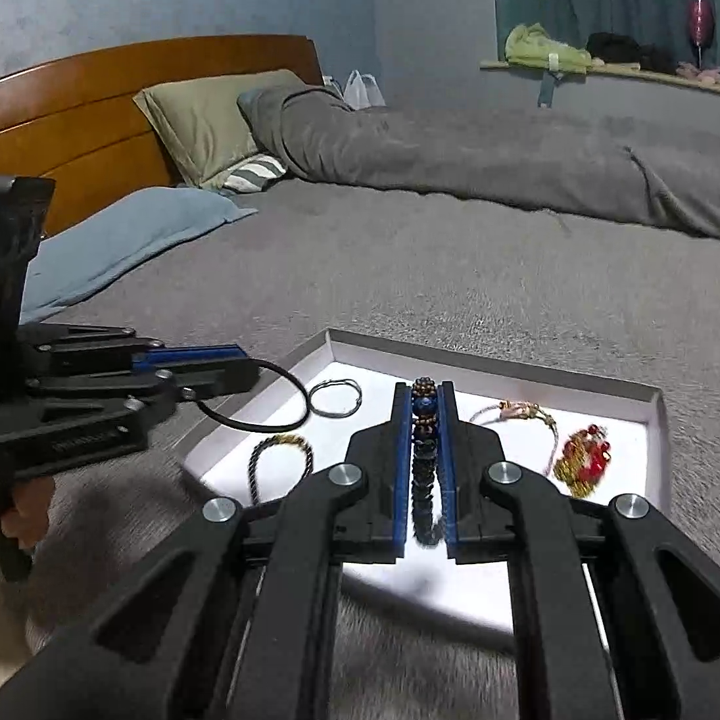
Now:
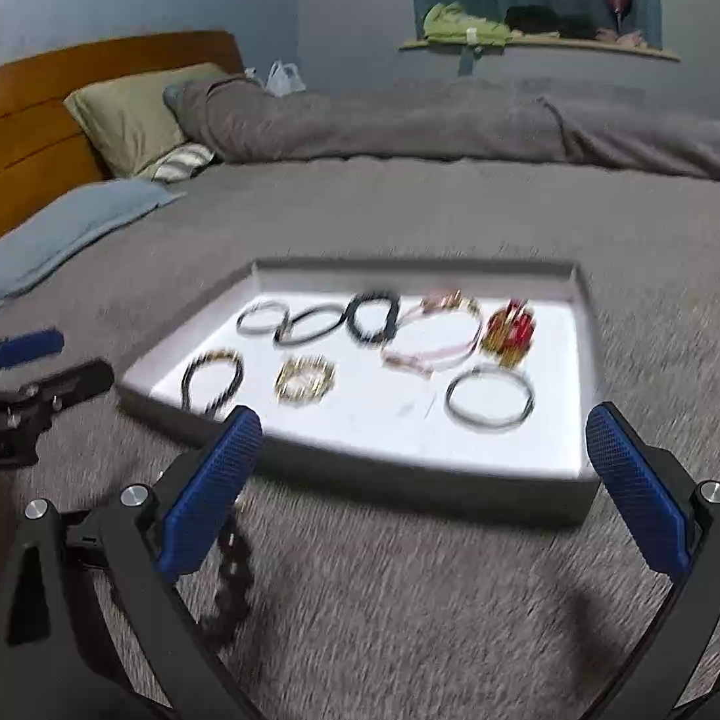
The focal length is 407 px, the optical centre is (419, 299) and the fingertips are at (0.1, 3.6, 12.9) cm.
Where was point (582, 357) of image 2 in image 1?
[650, 490]
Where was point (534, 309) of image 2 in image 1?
[610, 427]
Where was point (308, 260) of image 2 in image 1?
[384, 340]
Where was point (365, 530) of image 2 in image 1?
[427, 655]
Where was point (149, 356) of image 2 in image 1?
[214, 434]
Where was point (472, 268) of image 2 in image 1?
[552, 375]
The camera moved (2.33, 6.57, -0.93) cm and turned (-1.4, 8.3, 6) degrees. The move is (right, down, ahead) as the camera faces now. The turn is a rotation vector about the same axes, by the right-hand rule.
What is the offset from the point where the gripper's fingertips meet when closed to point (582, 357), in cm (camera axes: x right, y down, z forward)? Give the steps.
Same point in image 1: (650, 490)
Lens distortion: too large to triangulate
Depth by eye ≈ 22.6 cm
Right of the camera ≈ 9.7 cm
Down from the camera ≈ 3.5 cm
From the fingertips = (right, down, depth) - fingertips = (9.7, 3.5, 22.6) - (0.1, 3.6, 12.9) = (9.6, -0.1, 9.7) cm
Between the fingers? no
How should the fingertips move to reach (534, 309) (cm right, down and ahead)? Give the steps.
Same point in image 1: (610, 427)
Lens distortion: too large to triangulate
Depth by eye ≈ 29.2 cm
Right of the camera ≈ 8.5 cm
Down from the camera ≈ 0.8 cm
From the fingertips = (right, down, depth) - fingertips = (8.5, 0.8, 29.2) - (0.1, 3.6, 12.9) = (8.4, -2.8, 16.3) cm
Between the fingers? no
